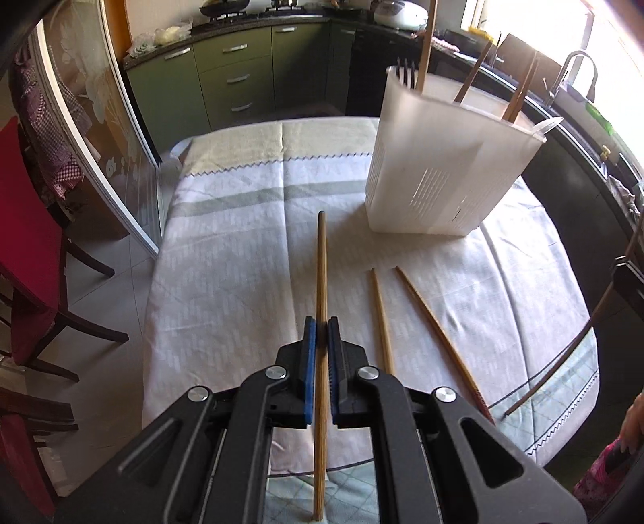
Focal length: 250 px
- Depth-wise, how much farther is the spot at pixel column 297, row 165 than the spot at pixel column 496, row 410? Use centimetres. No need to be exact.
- 13 centimetres.
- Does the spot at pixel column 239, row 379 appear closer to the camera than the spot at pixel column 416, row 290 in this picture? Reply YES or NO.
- YES.
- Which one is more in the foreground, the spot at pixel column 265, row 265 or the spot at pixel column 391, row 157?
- The spot at pixel column 391, row 157.
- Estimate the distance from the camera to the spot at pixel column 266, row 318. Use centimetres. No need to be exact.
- 21 centimetres.
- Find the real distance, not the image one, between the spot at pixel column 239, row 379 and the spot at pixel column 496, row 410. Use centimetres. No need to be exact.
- 25 centimetres.
